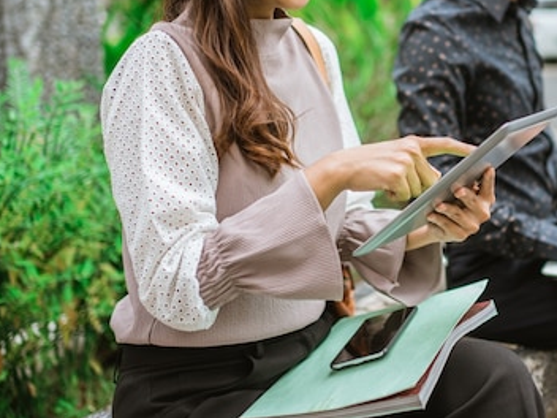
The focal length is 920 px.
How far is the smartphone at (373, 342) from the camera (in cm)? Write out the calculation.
Opposite edges: (331, 368), (416, 308)
Physical size parallel to the image plane ≈ 18.3 cm
Apparent size = √((416 − 331)² + (368 − 308)²) = 104 px
Depth = focal length × physical size / apparent size = 920 × 18.3 / 104 = 161.9 cm
